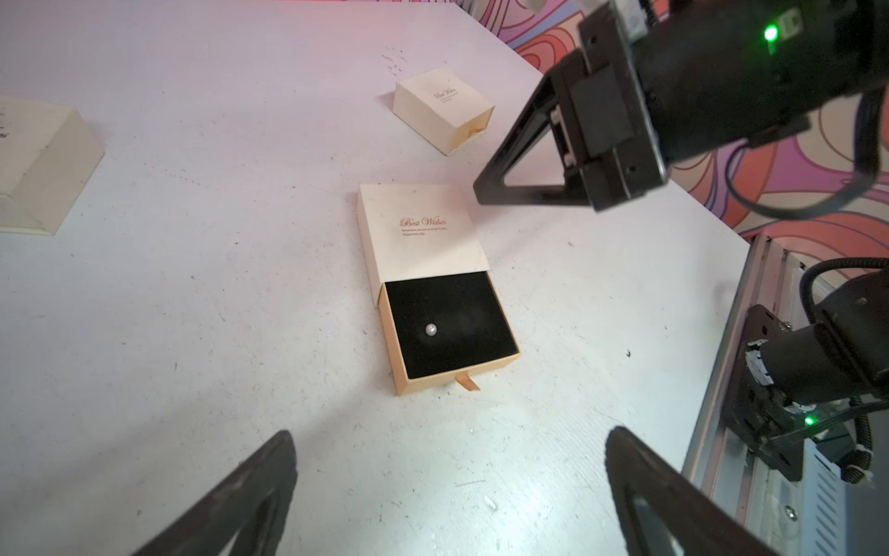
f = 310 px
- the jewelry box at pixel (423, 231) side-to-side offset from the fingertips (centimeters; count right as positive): -1.8
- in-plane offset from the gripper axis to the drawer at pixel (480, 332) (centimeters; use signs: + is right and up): (2.5, -5.2)
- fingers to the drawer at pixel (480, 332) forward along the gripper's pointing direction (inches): 4.9
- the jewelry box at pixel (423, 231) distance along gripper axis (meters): 0.177
